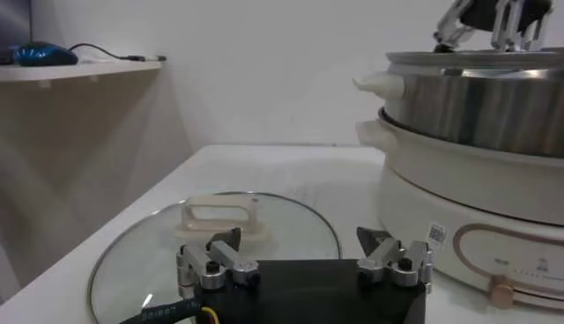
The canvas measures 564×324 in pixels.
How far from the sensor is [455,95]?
0.245 metres

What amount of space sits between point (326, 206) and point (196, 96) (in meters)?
0.459

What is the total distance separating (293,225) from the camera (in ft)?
1.306

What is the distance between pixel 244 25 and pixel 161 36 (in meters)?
0.203

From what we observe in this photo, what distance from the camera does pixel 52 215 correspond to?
0.914 m

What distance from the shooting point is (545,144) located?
210 mm

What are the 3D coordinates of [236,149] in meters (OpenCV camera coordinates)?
(-0.120, -0.039, 0.724)

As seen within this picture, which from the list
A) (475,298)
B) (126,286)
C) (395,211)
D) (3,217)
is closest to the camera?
(475,298)

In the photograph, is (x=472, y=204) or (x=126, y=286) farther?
(x=126, y=286)

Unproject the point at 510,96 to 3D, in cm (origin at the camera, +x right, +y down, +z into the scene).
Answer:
(17.0, -5.1, 21.5)

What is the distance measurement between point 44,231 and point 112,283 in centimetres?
88.9

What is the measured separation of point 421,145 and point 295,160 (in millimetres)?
370

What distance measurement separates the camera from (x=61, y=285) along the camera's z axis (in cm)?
30.7

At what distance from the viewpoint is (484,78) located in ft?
0.736

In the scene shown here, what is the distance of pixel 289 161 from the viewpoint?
0.638m

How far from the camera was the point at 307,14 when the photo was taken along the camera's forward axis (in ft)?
2.058

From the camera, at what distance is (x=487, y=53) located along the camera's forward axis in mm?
220

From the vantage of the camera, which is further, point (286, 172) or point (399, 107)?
point (286, 172)

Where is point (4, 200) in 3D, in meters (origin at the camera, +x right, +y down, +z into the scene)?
(-0.891, 0.113, 0.913)

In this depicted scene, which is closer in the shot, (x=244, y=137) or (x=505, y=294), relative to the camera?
(x=505, y=294)

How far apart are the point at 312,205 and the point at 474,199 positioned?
0.238 meters

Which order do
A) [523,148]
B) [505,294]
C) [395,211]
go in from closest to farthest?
[523,148] < [505,294] < [395,211]

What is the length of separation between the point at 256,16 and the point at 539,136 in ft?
1.922
